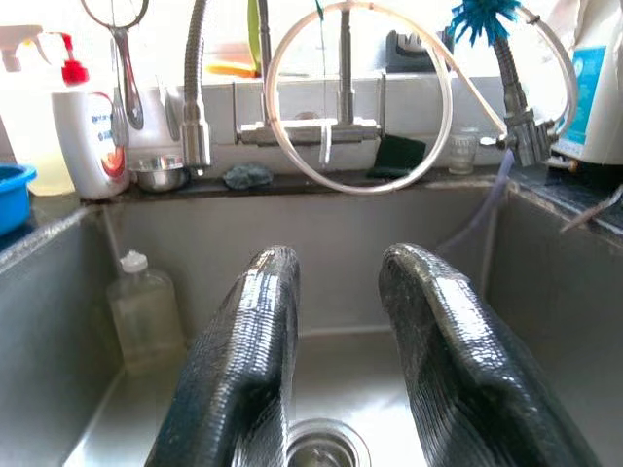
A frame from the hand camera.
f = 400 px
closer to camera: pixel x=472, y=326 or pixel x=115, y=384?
Of pixel x=472, y=326 and pixel x=115, y=384, the shallower in depth is pixel x=472, y=326.
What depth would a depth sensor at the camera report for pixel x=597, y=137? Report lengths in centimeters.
The camera depth at pixel x=597, y=137 is 42.1 centimetres.
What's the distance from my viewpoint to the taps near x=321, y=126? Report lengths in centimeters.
The image puts the taps near x=321, y=126 at a depth of 46.0 centimetres.
